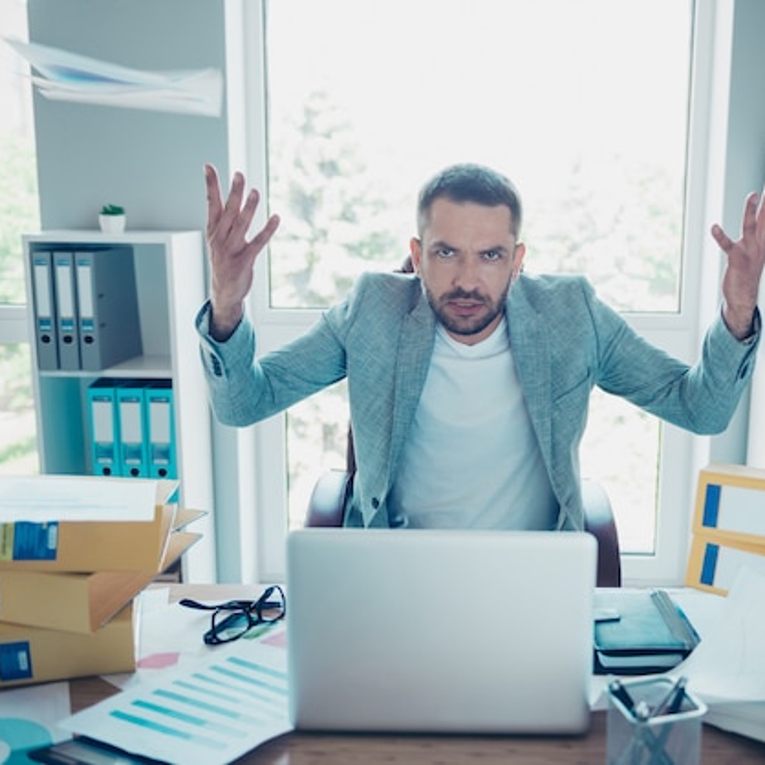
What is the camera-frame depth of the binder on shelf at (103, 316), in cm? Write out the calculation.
Edge pixels: (100, 247), (109, 368)
Actual size across the view: about 33.9 cm
Size in pixels = sqrt((109 - 100)^2 + (368 - 247)^2) = 121 px
Focal length: about 900 px
Depth = focal length * actual size / size in pixels = 900 * 33.9 / 121 = 252.1 cm
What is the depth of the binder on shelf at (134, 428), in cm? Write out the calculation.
Edge pixels: (131, 379), (133, 476)
Actual size across the view: about 27.3 cm
Size in pixels = sqrt((133 - 131)^2 + (476 - 379)^2) = 97 px
Depth = focal length * actual size / size in pixels = 900 * 27.3 / 97 = 253.3 cm
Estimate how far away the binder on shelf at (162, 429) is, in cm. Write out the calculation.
Edge pixels: (158, 380), (162, 478)
Actual size across the view: about 27.7 cm
Size in pixels = sqrt((162 - 158)^2 + (478 - 380)^2) = 98 px
Depth = focal length * actual size / size in pixels = 900 * 27.7 / 98 = 254.4 cm
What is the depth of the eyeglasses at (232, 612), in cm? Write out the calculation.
Edge pixels: (179, 605), (283, 590)
Actual size across the view: about 15.7 cm
Size in pixels = sqrt((283 - 179)^2 + (605 - 590)^2) = 105 px
Depth = focal length * actual size / size in pixels = 900 * 15.7 / 105 = 134.6 cm
